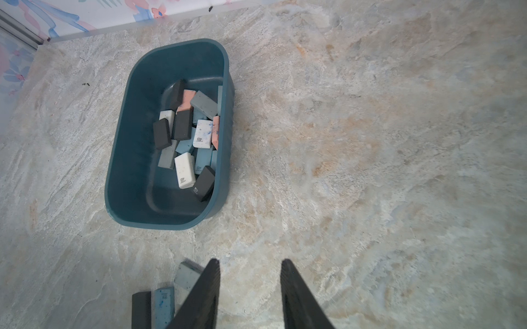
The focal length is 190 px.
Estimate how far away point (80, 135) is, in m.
0.377
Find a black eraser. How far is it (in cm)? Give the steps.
Location: (162, 132)
Edge pixels: (160, 119), (163, 148)
Apparent span = √((163 - 160)² + (148 - 119)²) = 29 px
True span ≈ 4.6 cm
Depth = focal length × true span / apparent span = 190 × 4.6 / 29 = 30.1 cm
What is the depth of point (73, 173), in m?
0.357
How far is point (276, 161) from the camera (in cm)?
26.4
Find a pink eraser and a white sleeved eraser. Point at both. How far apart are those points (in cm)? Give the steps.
Pink eraser: pixel (189, 94), depth ≈ 31.3 cm
White sleeved eraser: pixel (184, 161), depth ≈ 27.3 cm
Offset across the image ≈ 10.7 cm
Depth offset = 31.3 - 27.3 = 4.0 cm
Total distance = √(offset across the image² + depth offset²) = √(10.7² + 4.0²) = 11.4 cm
